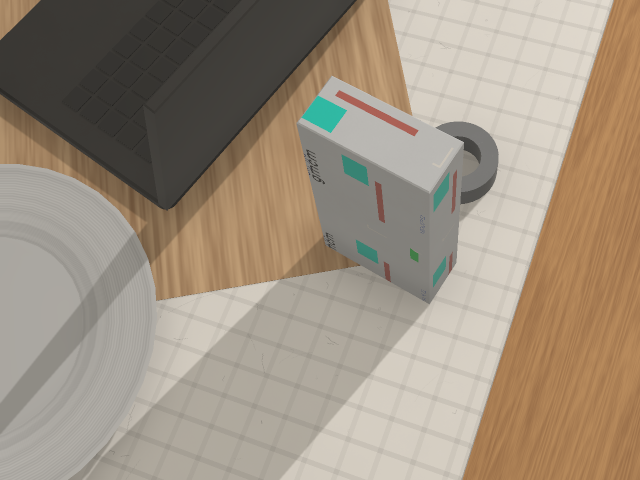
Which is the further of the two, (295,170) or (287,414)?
(295,170)

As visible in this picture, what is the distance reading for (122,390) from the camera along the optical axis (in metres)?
0.649

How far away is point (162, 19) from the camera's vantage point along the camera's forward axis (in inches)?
30.23

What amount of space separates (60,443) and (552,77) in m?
0.431

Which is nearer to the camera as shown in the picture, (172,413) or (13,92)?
(172,413)

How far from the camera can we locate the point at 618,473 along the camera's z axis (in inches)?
49.33

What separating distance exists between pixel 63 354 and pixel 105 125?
0.174 metres

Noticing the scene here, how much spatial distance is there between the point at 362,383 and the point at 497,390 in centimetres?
70.3

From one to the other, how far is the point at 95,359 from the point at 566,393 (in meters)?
0.804

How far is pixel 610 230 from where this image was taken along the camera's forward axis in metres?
1.387

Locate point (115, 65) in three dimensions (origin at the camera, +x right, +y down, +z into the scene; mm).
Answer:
(-156, -133, 755)

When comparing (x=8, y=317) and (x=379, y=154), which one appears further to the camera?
(x=8, y=317)

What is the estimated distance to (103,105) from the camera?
2.431 ft

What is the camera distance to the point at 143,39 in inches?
30.00

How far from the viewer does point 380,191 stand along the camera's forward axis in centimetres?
54.9

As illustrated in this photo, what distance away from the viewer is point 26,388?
666mm

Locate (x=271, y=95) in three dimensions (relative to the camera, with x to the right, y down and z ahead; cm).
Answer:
(-3.6, -10.8, 74.1)
